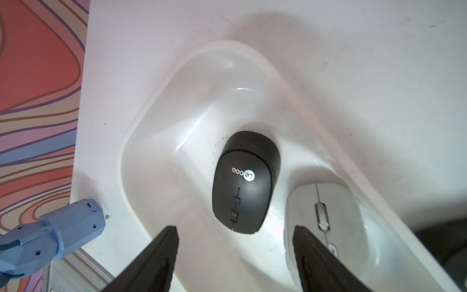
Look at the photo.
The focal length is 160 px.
- If the pale grey mouse at (323,215) drifted to the left in the image, would it gain clearance from the black mouse at (243,182)?
= no
- Quick one: tapping the pale grey mouse at (323,215) to move it nearer the black mouse at (243,182). left or right side, as seen in the image?
= right
